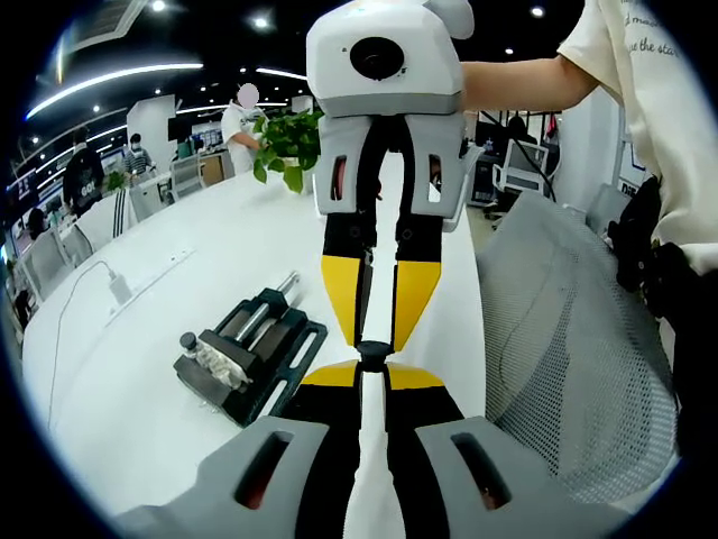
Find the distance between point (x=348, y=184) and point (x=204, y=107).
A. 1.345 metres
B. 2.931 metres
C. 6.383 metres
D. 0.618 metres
C

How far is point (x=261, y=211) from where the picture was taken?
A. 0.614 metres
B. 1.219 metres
A

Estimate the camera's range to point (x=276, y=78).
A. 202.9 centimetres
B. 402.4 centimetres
B

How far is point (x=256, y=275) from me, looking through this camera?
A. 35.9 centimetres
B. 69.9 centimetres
A

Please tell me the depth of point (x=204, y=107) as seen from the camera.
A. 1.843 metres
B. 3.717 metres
B

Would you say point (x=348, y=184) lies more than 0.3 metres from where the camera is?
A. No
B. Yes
A

